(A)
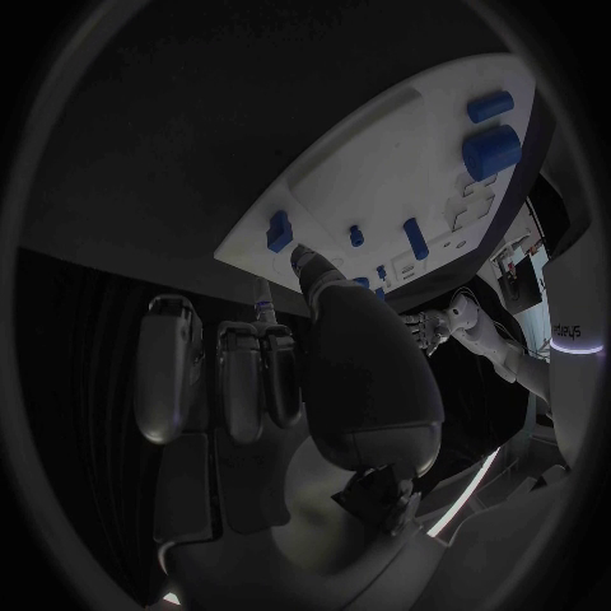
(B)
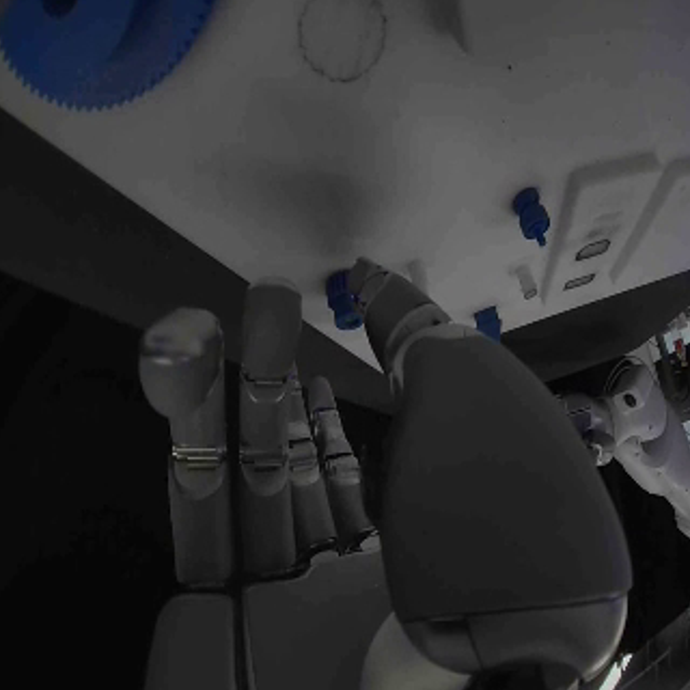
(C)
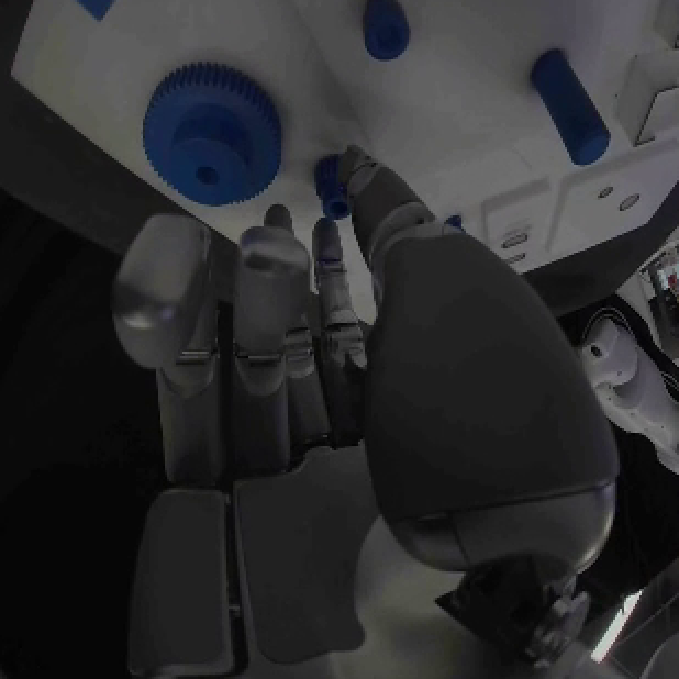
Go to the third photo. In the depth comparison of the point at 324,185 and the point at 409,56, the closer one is the point at 409,56.
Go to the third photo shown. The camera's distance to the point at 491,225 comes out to 19.2 cm.
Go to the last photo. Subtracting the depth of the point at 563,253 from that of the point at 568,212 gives -8.4 cm.
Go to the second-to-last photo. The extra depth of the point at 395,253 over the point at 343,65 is 7.5 cm.
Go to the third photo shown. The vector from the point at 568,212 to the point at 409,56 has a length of 19.4 cm.
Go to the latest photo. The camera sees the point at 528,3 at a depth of 5.5 cm.
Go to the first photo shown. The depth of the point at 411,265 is 28.6 cm.
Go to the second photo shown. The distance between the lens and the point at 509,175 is 10.4 cm.
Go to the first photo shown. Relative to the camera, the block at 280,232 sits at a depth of 14.0 cm.
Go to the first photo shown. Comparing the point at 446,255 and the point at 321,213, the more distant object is the point at 446,255.
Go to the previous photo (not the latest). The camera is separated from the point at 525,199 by 11.1 cm.
